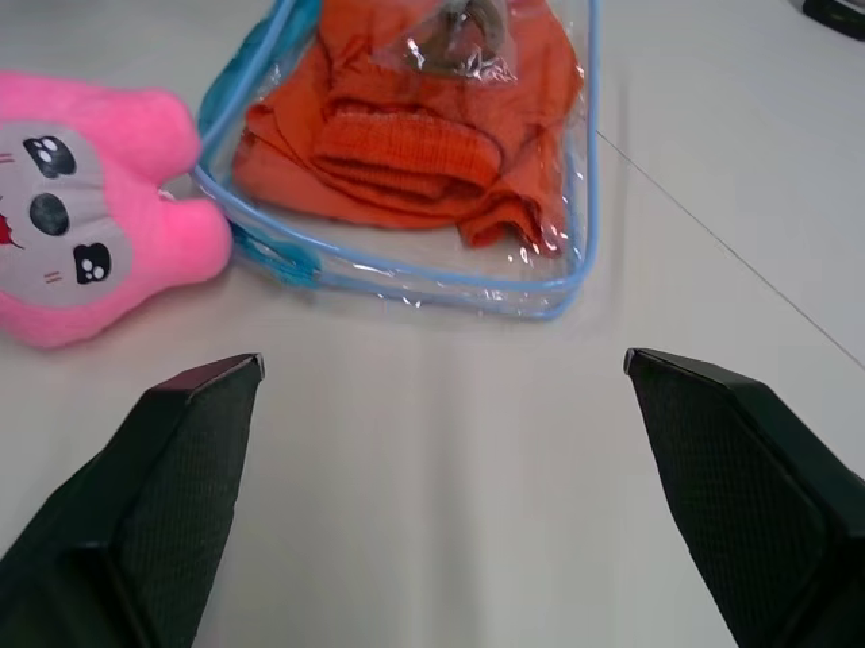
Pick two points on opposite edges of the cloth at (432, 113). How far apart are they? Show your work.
True size ≈ 15.5 cm
Opposite edges: (273, 93), (561, 130)
Size in pixels = sqrt((561 - 273)^2 + (130 - 93)^2) = 290 px
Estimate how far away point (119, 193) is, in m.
0.190
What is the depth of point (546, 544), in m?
0.198
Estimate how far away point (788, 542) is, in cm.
6.1
